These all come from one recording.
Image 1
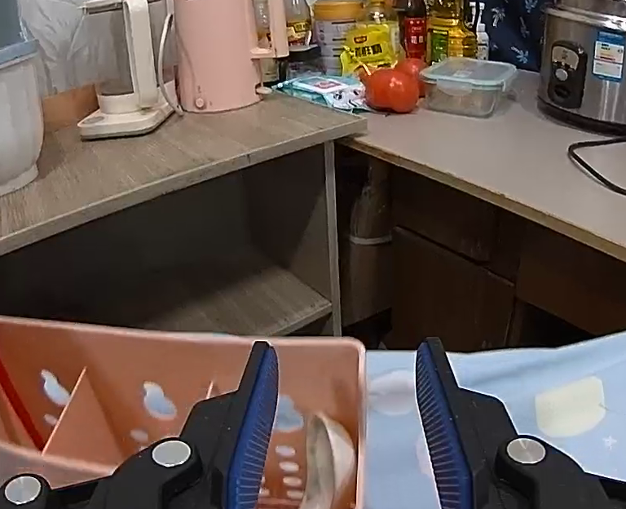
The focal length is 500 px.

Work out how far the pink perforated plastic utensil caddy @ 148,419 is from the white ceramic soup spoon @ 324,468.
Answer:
9.1 cm
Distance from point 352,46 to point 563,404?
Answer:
About 79.6 cm apart.
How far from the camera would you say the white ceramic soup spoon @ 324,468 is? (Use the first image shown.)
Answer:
I'd say 18.2 cm.
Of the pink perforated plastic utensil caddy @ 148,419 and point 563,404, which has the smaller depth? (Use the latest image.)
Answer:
Closer: the pink perforated plastic utensil caddy @ 148,419
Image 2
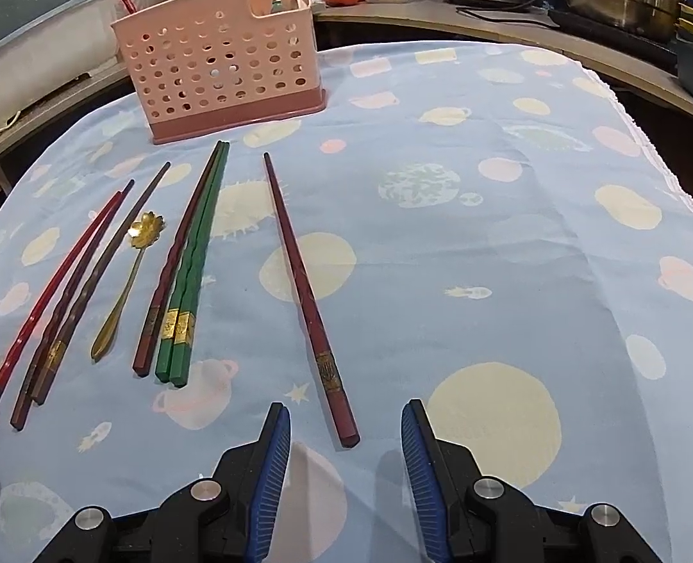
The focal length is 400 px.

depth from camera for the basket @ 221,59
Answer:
It's 30.7 cm away.
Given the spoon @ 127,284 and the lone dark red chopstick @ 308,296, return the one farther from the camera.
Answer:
That's the spoon.
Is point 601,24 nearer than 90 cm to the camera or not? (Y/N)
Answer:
Y
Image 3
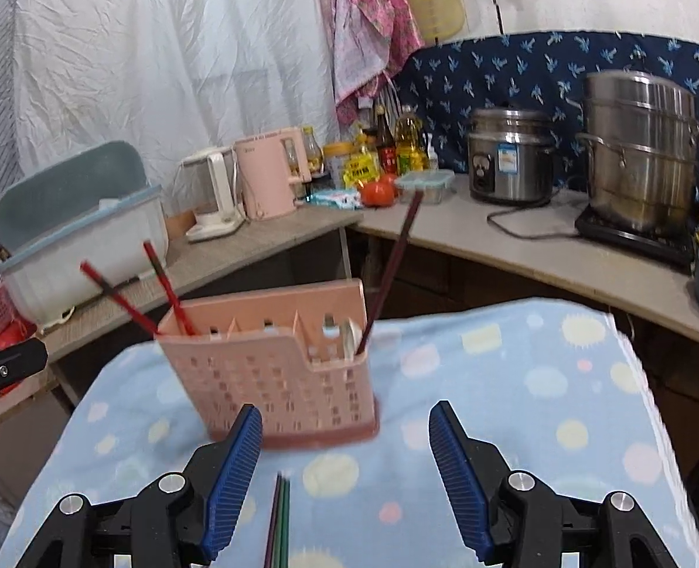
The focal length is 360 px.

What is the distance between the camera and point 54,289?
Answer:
Roughly 54.7 cm.
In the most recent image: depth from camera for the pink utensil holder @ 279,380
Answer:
Depth: 29.2 cm.
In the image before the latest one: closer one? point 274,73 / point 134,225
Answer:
Point 134,225 is in front.
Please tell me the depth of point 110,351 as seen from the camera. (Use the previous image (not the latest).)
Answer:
Around 18.3 cm.
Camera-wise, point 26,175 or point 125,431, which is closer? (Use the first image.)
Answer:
It's point 125,431.
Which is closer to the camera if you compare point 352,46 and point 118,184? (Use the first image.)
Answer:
Pretty sure it's point 118,184.
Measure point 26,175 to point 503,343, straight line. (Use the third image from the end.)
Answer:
Best guess: 77.7 cm.
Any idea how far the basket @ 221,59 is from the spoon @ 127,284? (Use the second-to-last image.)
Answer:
22.2 cm or so.
